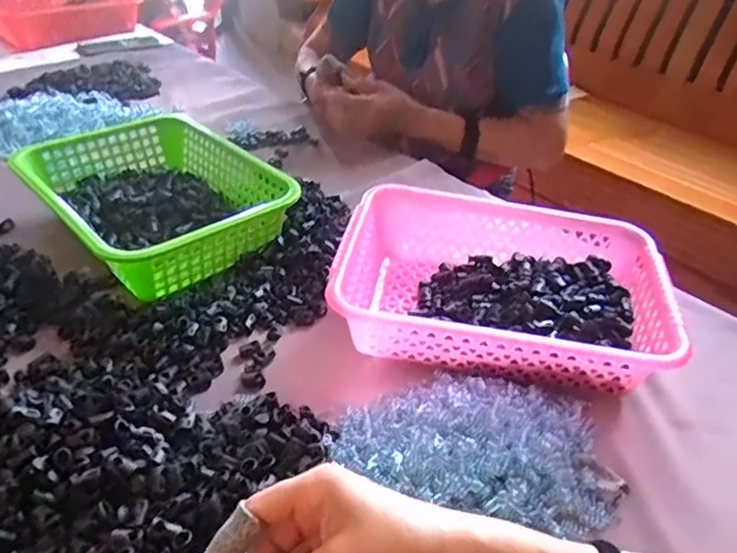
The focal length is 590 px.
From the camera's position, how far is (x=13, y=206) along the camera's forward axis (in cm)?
77.2

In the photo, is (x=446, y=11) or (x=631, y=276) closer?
(x=631, y=276)

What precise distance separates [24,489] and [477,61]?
35.55 inches

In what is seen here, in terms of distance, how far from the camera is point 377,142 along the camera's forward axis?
37.48 inches

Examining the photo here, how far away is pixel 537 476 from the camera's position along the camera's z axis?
0.43m

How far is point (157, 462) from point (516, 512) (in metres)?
0.26

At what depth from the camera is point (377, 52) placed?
113.6 centimetres

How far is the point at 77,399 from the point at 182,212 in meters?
0.30

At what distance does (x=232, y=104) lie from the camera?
113.6 cm

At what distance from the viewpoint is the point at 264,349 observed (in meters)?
0.56

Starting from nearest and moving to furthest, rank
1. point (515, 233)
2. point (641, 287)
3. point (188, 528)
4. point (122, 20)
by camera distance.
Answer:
point (188, 528), point (641, 287), point (515, 233), point (122, 20)

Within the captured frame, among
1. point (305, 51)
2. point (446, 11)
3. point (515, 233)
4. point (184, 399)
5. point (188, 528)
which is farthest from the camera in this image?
point (305, 51)

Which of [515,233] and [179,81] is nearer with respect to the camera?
[515,233]

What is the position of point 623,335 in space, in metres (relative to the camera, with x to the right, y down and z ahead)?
(0.244, 0.056, 0.548)

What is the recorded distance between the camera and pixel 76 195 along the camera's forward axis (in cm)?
72.1

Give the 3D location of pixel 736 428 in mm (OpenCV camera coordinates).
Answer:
(311, 128, 478)

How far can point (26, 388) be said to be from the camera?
0.50m

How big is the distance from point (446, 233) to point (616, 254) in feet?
0.61

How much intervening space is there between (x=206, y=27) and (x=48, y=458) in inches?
75.74

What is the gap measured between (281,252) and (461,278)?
0.20m

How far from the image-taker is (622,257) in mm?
619

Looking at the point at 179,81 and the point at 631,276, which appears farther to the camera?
the point at 179,81

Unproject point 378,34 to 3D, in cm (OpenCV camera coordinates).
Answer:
(2.0, -46.2, 112.7)
